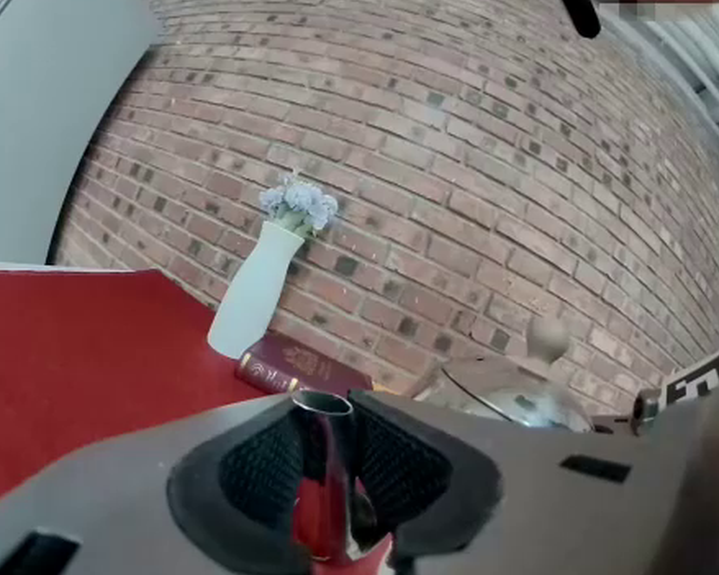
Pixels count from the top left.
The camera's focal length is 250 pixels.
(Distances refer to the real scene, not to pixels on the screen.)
Q1. Report the point-to-point distance between point <446, 97> and point <203, 184>.
A1. Approx. 63.9 centimeters

Q2. closest to cam between point <279, 320> and point <161, 402>?
A2. Point <161, 402>

Q3. Estimate the distance that separates point <279, 320> and point <259, 100>.
A3. Approx. 56.1 centimeters

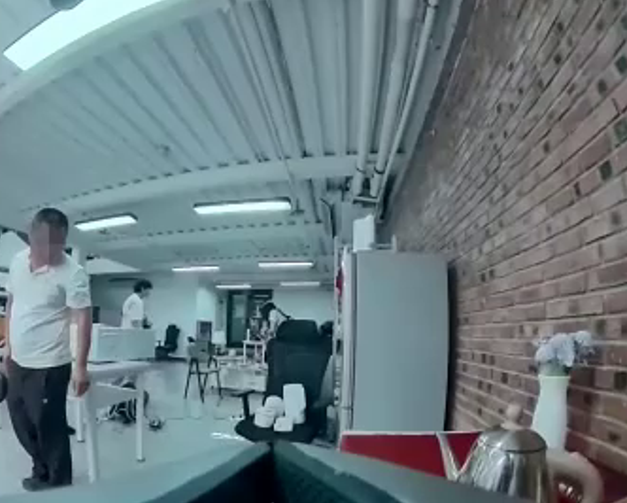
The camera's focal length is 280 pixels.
Q4. Report the point-to-point distance between point <95, 148> and point <431, 250>.
A4. Approx. 326.7 centimeters

Q5. closest to cam between point <389, 222> and point <295, 224>?
A5. Point <389, 222>

Q6. Estimate the distance that separates point <389, 222> and point <323, 135>.
A6. Approx. 125.9 centimeters

